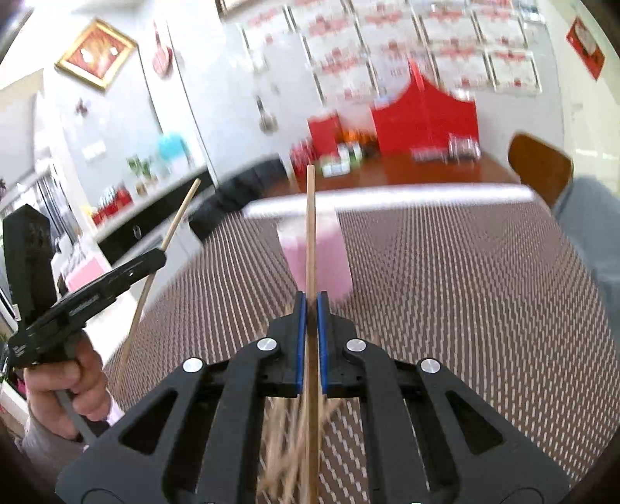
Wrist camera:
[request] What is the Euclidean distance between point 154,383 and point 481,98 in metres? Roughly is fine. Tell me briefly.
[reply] Going straight from point 154,383 to point 481,98 covers 1.35 m.
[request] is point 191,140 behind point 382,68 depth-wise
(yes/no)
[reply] yes
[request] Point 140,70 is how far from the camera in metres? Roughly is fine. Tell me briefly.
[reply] The camera is separated from point 140,70 by 1.05 m.
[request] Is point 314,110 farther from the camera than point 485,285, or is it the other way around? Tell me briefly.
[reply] Of point 314,110 and point 485,285, the one with the larger depth is point 314,110.
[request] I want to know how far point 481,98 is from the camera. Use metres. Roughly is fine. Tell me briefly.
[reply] Measured from the camera, point 481,98 is 0.70 m away.
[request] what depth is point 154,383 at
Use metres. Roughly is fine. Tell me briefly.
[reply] Point 154,383 sits 0.25 m from the camera.
